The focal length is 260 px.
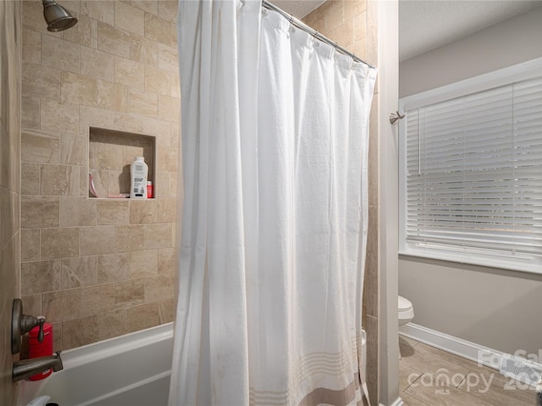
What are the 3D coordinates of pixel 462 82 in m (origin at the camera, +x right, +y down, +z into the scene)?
(1.65, -1.04, 2.27)

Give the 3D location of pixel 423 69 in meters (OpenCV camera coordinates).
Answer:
(1.46, -1.28, 2.52)

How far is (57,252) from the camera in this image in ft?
4.46

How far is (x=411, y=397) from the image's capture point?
1.71 m

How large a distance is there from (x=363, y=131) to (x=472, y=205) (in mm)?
1606

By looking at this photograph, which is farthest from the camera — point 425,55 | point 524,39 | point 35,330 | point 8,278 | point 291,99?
point 425,55

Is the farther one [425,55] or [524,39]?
[425,55]

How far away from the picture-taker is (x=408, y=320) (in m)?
2.14

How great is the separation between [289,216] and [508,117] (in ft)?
7.27

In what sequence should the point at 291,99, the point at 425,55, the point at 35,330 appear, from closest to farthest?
the point at 291,99
the point at 35,330
the point at 425,55

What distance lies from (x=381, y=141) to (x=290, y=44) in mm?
746

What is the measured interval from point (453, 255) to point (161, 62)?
2.78m

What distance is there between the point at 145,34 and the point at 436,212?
2723 millimetres

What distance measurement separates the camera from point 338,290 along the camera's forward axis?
1176 mm

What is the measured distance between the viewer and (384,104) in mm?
1485

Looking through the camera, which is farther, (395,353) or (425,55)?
(425,55)

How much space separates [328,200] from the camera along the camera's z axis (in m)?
1.16

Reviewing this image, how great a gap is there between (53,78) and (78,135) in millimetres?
290

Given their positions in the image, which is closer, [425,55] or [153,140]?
[153,140]

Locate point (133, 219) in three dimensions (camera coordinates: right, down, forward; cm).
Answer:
(-83, 10, 159)

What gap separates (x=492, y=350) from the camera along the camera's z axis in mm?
2055

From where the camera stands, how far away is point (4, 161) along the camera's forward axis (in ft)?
1.99

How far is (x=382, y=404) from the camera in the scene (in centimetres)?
144
